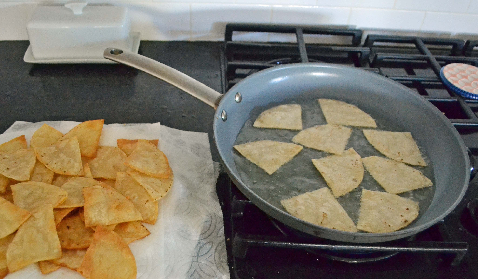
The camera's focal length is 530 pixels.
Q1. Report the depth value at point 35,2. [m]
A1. 0.751

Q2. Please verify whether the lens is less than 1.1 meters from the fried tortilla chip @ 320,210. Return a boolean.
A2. true

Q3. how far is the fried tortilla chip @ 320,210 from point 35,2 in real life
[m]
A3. 0.497

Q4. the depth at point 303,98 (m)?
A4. 0.712

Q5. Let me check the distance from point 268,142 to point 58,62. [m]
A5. 0.319

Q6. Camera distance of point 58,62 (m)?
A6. 0.733

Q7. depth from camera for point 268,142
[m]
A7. 0.637

